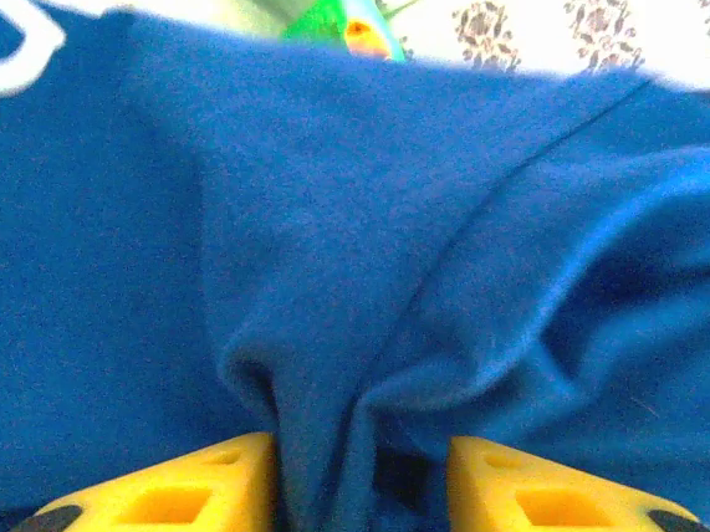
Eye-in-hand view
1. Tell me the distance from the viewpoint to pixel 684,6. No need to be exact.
23 in
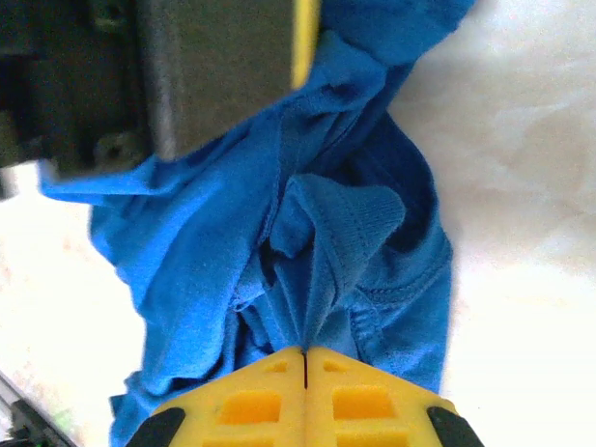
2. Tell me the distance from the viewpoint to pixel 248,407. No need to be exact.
3 in
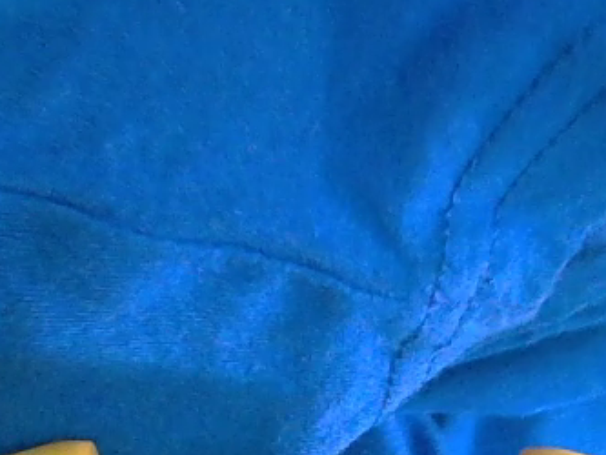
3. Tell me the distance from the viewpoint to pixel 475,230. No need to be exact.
4 in
